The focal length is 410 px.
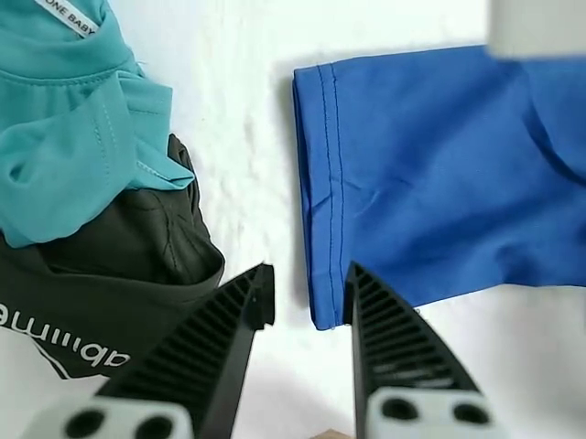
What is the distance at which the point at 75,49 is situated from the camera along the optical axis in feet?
0.661

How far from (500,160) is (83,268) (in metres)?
0.242

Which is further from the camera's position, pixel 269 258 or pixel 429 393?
pixel 269 258

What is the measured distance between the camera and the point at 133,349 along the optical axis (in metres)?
0.246

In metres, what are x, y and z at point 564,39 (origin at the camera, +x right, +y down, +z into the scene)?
(0.151, -0.100, 0.229)

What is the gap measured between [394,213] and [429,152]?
0.041 meters

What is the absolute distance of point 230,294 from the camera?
11.8cm

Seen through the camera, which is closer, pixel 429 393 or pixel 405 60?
pixel 429 393

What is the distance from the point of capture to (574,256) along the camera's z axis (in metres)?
0.247

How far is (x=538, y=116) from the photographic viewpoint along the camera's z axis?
23.7cm

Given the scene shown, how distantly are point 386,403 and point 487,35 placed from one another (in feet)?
0.746

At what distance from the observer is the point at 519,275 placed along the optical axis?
248 mm

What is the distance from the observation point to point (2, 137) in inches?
7.40

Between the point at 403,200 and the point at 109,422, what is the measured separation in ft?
0.683

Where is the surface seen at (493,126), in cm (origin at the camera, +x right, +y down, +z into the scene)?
(11.5, -5.3, 23.8)

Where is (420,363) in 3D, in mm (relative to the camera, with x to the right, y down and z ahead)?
(27, 30, 87)

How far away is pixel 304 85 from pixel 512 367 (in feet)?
0.733

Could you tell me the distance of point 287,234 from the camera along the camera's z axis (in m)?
0.260

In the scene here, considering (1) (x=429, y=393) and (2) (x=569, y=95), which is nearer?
(1) (x=429, y=393)

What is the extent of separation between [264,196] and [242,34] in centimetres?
9.4

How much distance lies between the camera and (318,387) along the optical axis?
282mm
